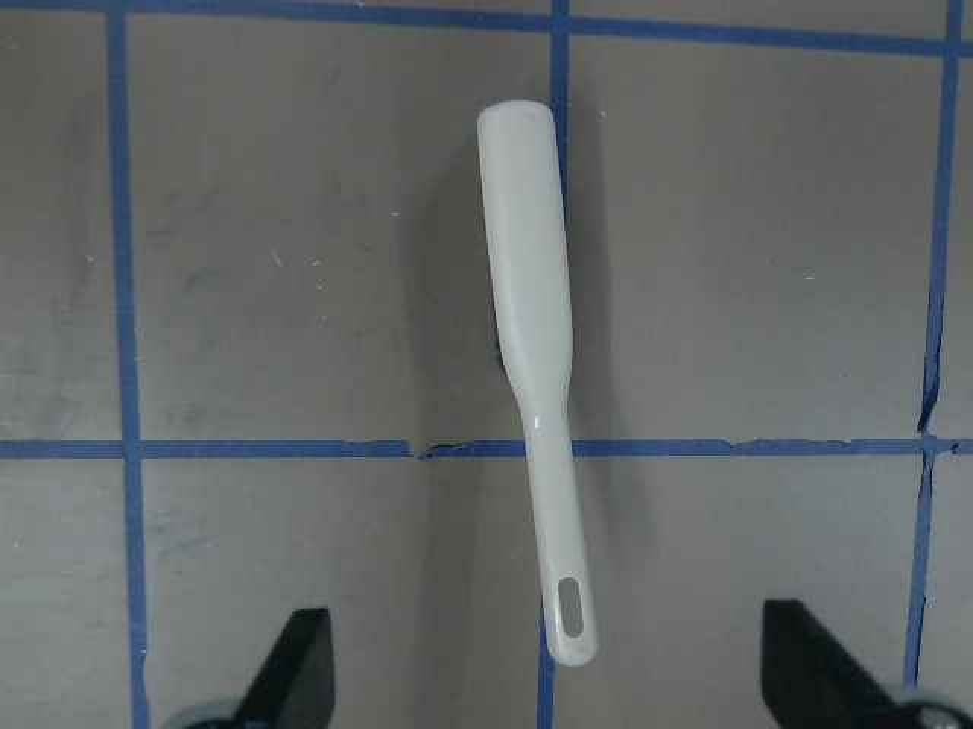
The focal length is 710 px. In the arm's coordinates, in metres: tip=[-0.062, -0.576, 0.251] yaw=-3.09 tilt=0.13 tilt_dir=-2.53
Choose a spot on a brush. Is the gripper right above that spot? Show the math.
Brush: pixel (531, 302)
Where the gripper would land: (468, 451)
Gap right in the image ≈ 0.030 m
Gap up in the image ≈ 0.083 m
Image right, in the arm's axes = (cos(yaw), sin(yaw)) = (cos(-3.09), sin(-3.09)) = (-0.999, -0.052)
Image up, in the arm's axes = (-sin(yaw), cos(yaw)) = (0.052, -0.999)
Move = gap right × image right + gap up × image up = 0.030 × (-0.999, -0.052) + 0.083 × (0.052, -0.999) = (-0.026, -0.084) m
Goal = tip + move = (-0.062, -0.576) + (-0.026, -0.084) = (-0.088, -0.660) m
Length of the move = √((-0.026)² + (-0.084)²) = 0.088 m
Lined up (within 0.02 m)? 0.088 ≥ 0.02, so no
